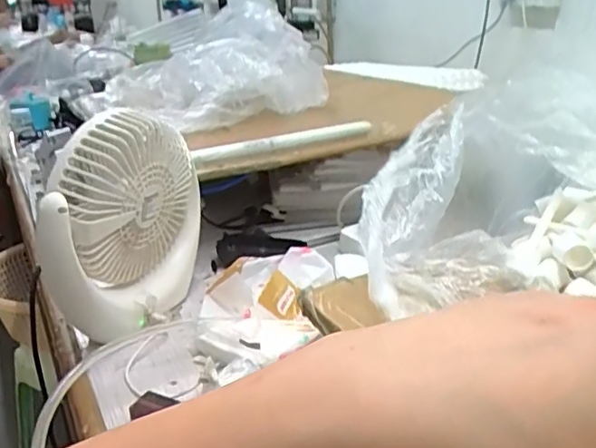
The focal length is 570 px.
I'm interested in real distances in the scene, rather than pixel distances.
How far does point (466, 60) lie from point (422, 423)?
1.569 m

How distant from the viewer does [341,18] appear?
2233mm

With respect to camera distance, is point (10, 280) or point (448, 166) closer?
point (448, 166)

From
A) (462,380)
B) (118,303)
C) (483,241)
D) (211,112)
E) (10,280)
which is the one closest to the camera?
(462,380)

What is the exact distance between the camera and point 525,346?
16.2cm

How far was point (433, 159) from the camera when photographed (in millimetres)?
457

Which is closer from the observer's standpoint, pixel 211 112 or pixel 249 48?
pixel 211 112

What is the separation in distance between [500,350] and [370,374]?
0.123 ft

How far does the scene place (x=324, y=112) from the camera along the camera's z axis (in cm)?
102.0

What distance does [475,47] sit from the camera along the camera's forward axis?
60.86 inches

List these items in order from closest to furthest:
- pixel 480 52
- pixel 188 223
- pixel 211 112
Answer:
pixel 188 223 → pixel 211 112 → pixel 480 52

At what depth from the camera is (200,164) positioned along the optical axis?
70.3 cm

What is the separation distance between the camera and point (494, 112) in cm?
45.0

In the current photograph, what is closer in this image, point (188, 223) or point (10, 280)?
point (188, 223)

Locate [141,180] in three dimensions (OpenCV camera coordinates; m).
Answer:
(-0.146, -0.040, 0.532)

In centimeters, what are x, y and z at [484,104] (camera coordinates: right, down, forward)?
(14.8, -9.5, 45.4)

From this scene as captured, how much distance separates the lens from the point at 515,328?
0.167 m

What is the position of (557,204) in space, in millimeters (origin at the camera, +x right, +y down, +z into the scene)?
(179, -13, 394)

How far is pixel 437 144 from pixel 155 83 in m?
0.735

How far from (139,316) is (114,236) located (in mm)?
97

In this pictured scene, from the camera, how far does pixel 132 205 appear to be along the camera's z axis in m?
0.527

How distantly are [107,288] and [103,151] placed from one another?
0.444 ft

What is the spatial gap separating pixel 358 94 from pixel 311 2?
3.079 feet
